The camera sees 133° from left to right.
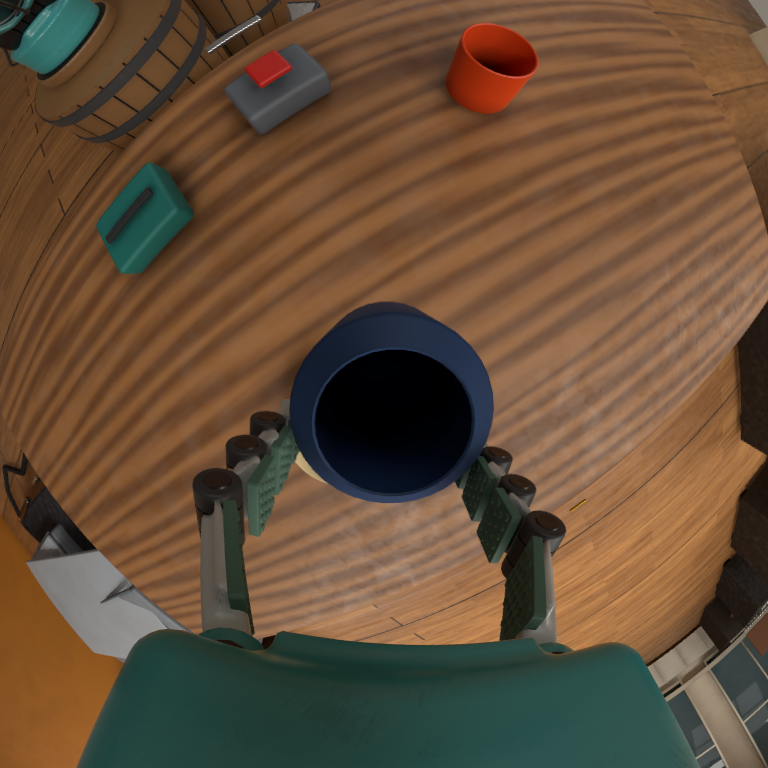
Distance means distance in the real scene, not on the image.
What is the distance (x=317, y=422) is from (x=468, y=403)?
7.2cm

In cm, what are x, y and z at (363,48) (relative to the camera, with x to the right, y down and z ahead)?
(-2.7, -44.9, 27.7)

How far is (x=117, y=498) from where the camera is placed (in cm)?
46.5

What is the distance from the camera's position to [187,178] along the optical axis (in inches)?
12.74

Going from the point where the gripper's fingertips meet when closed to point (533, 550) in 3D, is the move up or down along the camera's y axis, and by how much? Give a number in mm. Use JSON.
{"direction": "down", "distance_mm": 17}

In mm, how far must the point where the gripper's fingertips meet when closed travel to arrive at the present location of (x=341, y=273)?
281

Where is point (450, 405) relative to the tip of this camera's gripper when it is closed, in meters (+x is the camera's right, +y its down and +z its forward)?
(0.038, -0.018, 0.032)

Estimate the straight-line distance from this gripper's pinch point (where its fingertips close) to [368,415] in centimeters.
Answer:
6.4

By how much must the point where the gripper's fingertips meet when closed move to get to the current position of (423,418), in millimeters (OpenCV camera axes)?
(25, -9, 54)

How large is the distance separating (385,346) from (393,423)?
0.110m

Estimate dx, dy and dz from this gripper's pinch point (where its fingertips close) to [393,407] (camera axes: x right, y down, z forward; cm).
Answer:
(0.7, -1.5, 6.1)

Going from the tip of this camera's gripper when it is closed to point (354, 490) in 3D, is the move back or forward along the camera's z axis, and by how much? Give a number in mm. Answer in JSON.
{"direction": "back", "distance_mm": 21}

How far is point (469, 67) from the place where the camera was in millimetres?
228

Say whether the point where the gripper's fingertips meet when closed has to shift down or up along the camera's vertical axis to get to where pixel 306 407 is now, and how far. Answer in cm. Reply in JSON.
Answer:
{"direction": "up", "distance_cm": 2.1}

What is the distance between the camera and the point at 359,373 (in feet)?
0.659

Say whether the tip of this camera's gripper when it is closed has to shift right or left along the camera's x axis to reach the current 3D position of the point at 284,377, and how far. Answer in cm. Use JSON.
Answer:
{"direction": "left", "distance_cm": 12.5}

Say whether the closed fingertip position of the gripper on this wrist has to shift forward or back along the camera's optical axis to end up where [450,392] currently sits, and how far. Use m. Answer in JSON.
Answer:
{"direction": "forward", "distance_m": 0.039}

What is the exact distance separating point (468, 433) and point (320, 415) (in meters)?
0.073

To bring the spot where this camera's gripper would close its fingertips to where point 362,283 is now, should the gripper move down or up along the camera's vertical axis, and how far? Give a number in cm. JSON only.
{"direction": "up", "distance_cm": 14.8}

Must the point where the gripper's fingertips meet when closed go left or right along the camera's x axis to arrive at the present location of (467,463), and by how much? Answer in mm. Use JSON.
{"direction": "right", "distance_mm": 34}
